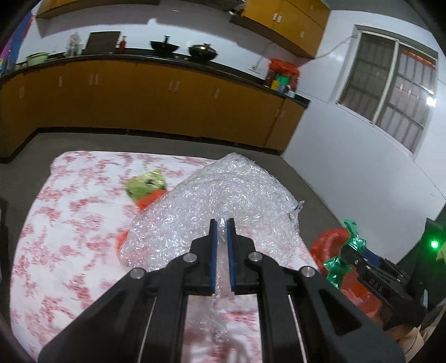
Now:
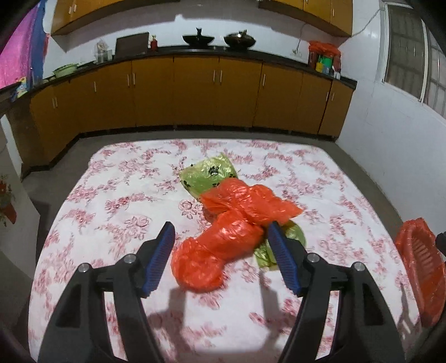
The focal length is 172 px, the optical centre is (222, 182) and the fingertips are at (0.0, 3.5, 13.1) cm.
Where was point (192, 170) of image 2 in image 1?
[134, 181]
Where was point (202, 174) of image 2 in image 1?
[141, 184]
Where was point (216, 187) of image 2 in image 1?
[148, 196]
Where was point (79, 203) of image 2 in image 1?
[48, 202]
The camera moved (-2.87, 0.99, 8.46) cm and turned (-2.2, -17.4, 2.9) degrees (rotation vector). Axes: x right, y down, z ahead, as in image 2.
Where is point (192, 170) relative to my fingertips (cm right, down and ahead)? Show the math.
Match in image 1: (134, 181)
Lens distortion: small
Corrected for the turn = (134, 181) rotated by (2.2, 17.4, -2.9) degrees = (192, 178)
Disparity in y = 178 - 170 = 8 px, too small to triangulate
Estimated depth ~ 25.3 cm
Right of the camera = (x - centre x) * depth / focal length = (192 - 222) * 25.3 / 172 = -4.4 cm
Down from the camera = (y - centre y) * depth / focal length = (170 - 182) * 25.3 / 172 = -1.8 cm
From the fingertips = (right, down, depth) - fingertips = (-4.4, -1.8, 25.3) - (0.0, 3.5, 13.1) = (-4.4, -5.3, 12.2) cm
Between the fingers? no
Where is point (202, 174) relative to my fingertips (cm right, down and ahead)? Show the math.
Match in image 1: (141, 184)
Lens distortion: small
Corrected for the turn = (141, 184) rotated by (2.2, 17.4, -2.9) degrees = (198, 180)
Disparity in y = 180 - 174 = 6 px, too small to triangulate
Estimated depth ~ 24.8 cm
Right of the camera = (x - centre x) * depth / focal length = (202 - 222) * 24.8 / 172 = -2.9 cm
Down from the camera = (y - centre y) * depth / focal length = (174 - 182) * 24.8 / 172 = -1.2 cm
From the fingertips = (right, down, depth) - fingertips = (-2.9, -1.2, 24.8) - (0.0, 3.5, 13.1) = (-2.9, -4.7, 11.7) cm
Between the fingers? no
